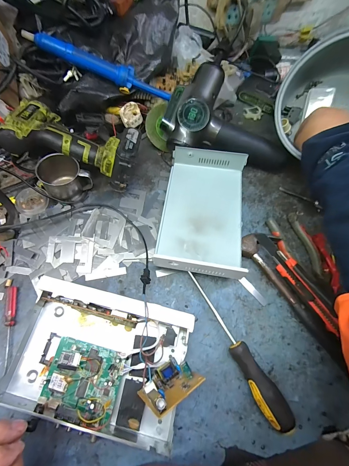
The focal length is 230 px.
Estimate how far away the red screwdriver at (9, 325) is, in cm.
33.4
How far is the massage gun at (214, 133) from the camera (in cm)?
46.0
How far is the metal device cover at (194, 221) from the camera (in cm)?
40.3
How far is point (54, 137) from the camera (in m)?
0.357
